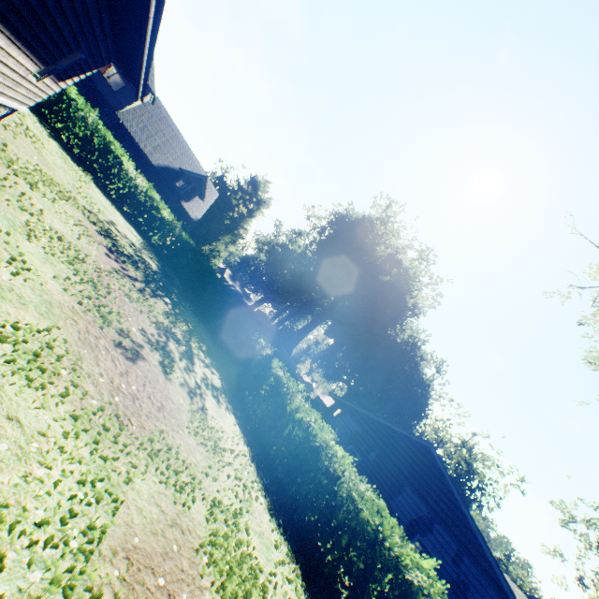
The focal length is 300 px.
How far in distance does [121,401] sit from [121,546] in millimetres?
2522

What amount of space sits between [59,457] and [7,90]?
32.1ft

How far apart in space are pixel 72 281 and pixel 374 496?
34.0 feet

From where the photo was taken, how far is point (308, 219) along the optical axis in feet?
164

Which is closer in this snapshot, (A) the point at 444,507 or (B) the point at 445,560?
(B) the point at 445,560

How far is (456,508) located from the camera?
13102mm

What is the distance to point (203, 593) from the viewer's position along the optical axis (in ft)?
12.6

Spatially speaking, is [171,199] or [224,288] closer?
[224,288]

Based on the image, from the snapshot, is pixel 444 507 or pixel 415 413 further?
pixel 415 413

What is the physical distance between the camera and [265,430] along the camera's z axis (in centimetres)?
1098

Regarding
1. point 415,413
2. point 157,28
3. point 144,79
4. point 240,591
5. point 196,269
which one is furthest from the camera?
point 415,413

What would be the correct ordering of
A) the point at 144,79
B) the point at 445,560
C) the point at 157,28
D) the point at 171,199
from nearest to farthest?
1. the point at 157,28
2. the point at 144,79
3. the point at 445,560
4. the point at 171,199

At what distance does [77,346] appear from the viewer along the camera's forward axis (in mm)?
5230

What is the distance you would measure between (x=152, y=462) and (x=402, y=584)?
637cm

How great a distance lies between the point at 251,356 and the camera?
14602 mm

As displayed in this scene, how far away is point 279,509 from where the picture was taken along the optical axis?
8.30 metres

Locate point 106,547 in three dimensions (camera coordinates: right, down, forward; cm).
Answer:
(-203, 261, 315)

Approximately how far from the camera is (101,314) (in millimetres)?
6609

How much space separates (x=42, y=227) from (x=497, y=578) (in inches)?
733

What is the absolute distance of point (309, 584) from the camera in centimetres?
670

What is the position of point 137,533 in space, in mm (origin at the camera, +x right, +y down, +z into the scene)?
(-1973, 2837, 3639)

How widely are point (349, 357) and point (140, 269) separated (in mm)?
49146

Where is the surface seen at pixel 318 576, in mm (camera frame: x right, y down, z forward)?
(464, 6691, 7246)
